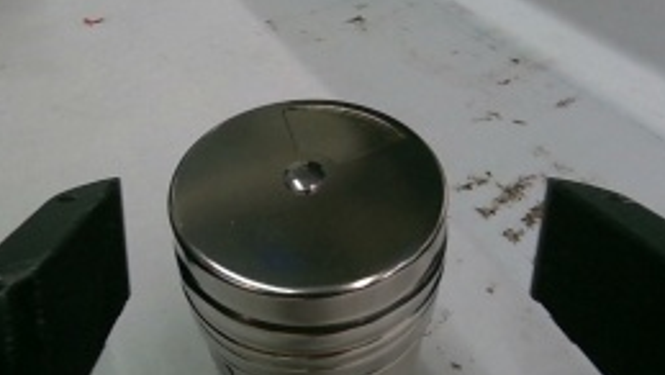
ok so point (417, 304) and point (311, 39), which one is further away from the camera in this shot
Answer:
point (311, 39)
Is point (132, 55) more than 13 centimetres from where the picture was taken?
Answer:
yes
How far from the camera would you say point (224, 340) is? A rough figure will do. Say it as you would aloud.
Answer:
eight centimetres
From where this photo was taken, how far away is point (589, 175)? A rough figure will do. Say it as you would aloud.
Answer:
nineteen centimetres
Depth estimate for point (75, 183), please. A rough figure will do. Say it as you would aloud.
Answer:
nineteen centimetres
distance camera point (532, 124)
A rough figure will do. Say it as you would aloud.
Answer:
twenty-one centimetres
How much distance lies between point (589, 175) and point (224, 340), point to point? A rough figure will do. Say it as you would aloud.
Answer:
fifteen centimetres
